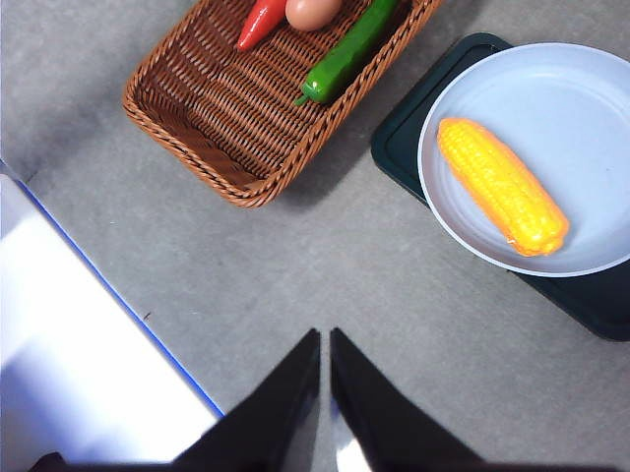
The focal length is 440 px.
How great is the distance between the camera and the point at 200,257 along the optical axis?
42.9cm

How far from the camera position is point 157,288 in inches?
16.91

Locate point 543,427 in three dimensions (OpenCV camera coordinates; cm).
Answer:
(16.5, 14.4, 33.3)

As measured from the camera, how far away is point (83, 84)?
0.52 metres

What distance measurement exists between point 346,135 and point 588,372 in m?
0.28

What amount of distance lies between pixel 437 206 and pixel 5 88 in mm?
535

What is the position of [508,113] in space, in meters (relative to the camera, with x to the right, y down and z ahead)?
(0.163, -0.107, 0.393)

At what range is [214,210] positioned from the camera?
438 mm

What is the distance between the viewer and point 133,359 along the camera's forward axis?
415 millimetres

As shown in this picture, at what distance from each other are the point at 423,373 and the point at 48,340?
0.36m

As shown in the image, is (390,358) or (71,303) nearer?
(390,358)

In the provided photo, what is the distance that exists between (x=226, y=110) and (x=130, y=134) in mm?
117

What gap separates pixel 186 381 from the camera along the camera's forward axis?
0.40 metres

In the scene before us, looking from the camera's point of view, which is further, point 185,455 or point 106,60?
point 106,60

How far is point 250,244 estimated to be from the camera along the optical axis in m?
0.42

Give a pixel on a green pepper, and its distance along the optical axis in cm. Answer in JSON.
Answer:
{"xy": [346, 54], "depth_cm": 40.4}

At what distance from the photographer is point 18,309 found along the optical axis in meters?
0.45

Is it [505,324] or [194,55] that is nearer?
[505,324]
